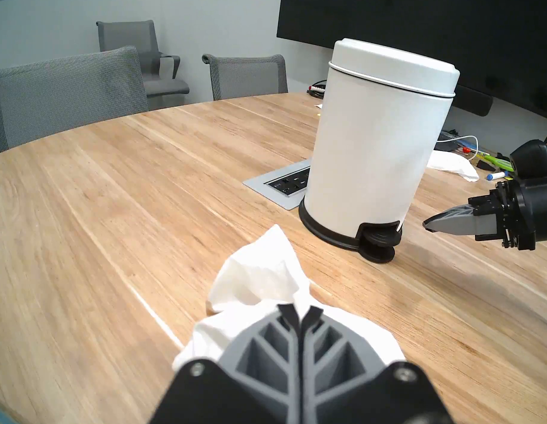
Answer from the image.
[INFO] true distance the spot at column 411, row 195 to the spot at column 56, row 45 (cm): 254.0
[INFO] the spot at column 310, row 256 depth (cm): 40.9
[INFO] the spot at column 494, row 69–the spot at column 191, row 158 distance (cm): 99.4
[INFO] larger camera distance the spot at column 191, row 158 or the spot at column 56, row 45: spot at column 56, row 45
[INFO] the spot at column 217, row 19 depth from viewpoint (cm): 183.5
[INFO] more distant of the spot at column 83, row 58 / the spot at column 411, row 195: spot at column 83, row 58
